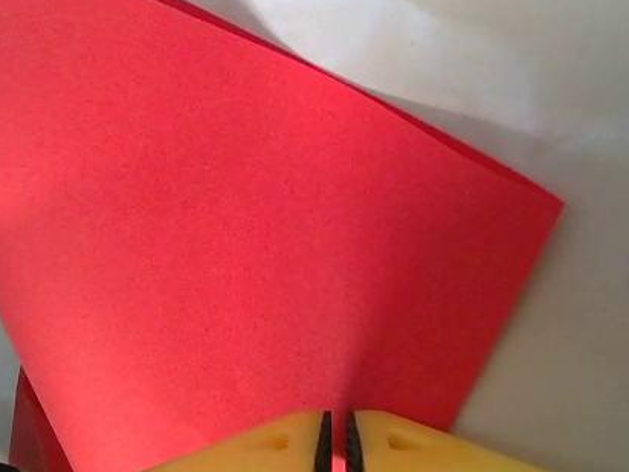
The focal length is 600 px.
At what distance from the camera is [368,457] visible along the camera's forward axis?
0.07 m

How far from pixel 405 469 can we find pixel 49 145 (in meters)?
0.09

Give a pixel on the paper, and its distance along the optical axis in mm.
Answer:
(217, 223), 97 mm

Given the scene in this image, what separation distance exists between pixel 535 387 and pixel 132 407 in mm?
80

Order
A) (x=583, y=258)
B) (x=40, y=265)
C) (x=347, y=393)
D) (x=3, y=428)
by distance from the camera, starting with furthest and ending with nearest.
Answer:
(x=3, y=428), (x=40, y=265), (x=347, y=393), (x=583, y=258)

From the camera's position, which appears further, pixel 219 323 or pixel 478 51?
pixel 219 323

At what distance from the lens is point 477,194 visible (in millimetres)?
73

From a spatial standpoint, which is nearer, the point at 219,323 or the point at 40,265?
the point at 219,323

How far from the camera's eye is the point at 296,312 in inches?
3.63

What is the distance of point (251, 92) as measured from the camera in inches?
3.47

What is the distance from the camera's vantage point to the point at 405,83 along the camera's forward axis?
0.08 meters

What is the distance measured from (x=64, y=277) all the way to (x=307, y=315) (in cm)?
6.0

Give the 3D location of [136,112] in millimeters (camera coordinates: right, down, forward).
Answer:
(-30, -21, 102)

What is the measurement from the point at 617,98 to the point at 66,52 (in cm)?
9.2

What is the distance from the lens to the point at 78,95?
0.357 feet

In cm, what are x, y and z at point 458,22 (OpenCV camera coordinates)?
(1.8, -2.6, 7.2)

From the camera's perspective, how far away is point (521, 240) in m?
0.07

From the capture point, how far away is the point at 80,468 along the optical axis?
13.7 cm
